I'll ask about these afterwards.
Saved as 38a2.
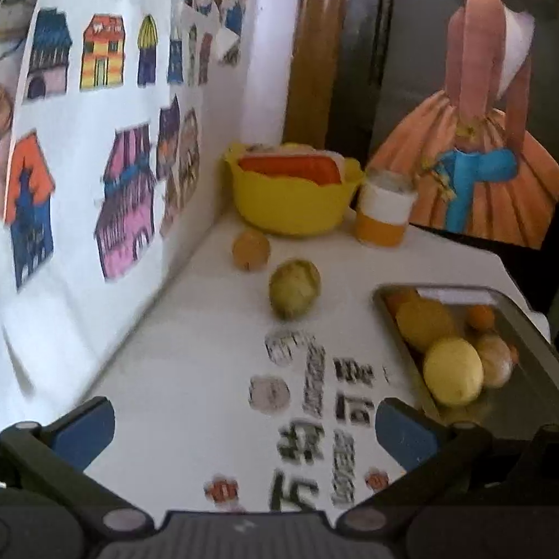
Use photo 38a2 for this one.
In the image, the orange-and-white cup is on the right.
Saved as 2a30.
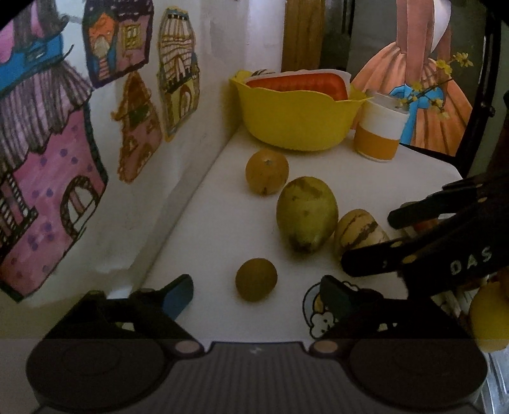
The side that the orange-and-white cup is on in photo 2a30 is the right.
